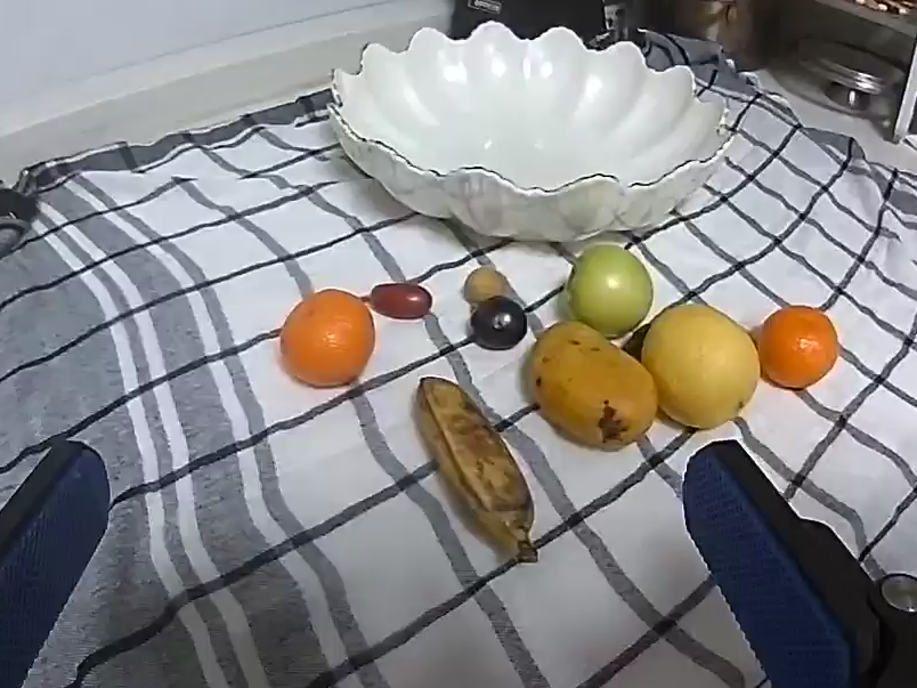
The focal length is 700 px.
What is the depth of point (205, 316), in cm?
38.5
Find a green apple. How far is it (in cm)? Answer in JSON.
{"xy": [610, 288], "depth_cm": 34.7}
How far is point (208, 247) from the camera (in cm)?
44.1
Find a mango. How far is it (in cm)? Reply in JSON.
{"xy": [590, 385], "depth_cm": 29.5}
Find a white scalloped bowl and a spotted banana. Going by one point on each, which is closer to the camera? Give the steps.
White scalloped bowl: pixel (536, 128), depth ≈ 56.4 cm
Spotted banana: pixel (476, 467), depth ≈ 27.2 cm
Depths: 27.2 < 56.4
Answer: spotted banana
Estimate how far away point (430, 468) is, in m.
0.300
